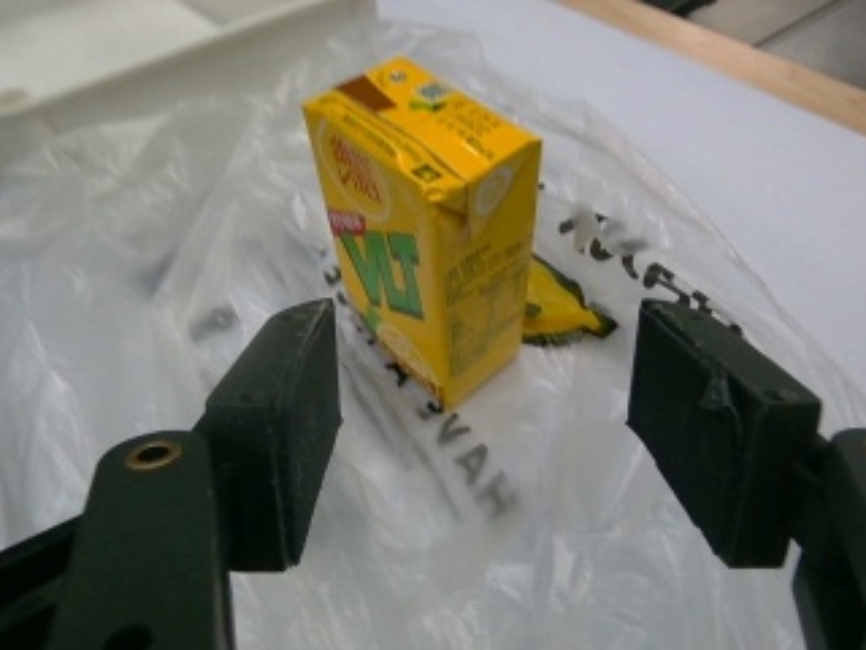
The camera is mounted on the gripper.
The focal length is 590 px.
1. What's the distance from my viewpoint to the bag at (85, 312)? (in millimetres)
191 millimetres
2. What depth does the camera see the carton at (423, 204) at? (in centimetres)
15.4 centimetres
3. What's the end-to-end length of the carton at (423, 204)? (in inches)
4.6 inches
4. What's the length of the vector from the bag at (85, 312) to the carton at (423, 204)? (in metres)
0.121 metres
